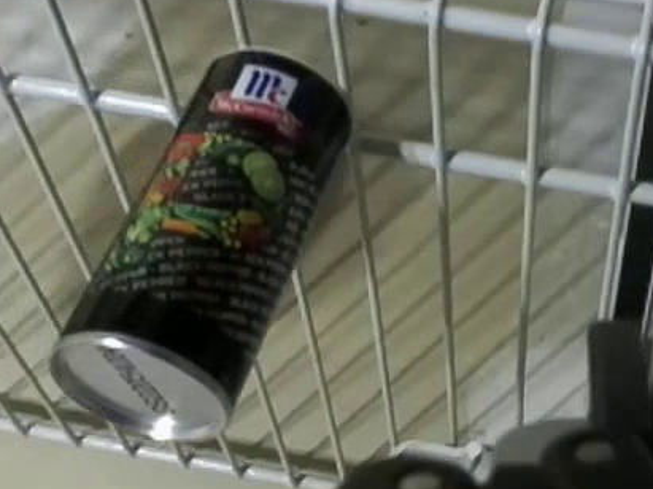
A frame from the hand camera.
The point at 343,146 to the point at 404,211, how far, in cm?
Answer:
About 5 centimeters
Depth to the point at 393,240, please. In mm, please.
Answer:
About 377 millimeters
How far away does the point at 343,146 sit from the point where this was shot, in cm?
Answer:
About 32 centimeters
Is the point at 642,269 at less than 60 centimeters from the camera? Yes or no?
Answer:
Yes
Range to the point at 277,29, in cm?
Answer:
About 30 centimeters
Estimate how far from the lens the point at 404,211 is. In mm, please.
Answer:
About 362 millimeters
